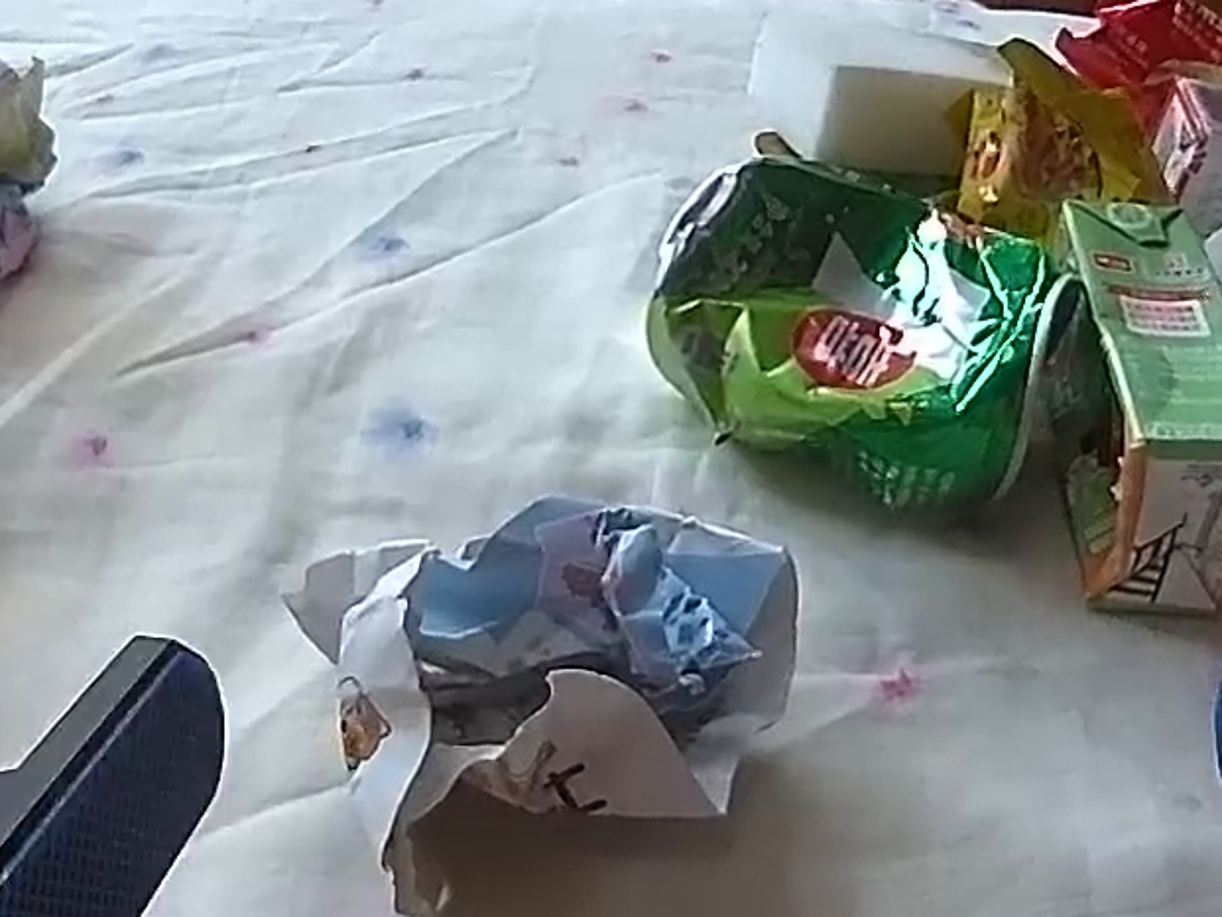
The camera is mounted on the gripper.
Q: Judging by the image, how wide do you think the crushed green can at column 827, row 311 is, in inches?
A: approx. 3.2 inches
